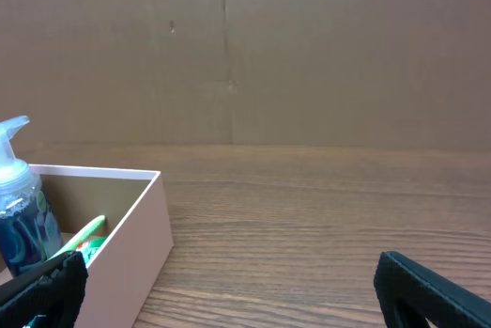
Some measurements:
Operator: What is the remaining forward travel for the fingers to reach the bottle at 17,213?
Robot: 17.1 cm
Operator: Am I to the right of the bottle at 17,213, meaning I should slide left? Yes or no?
Robot: yes
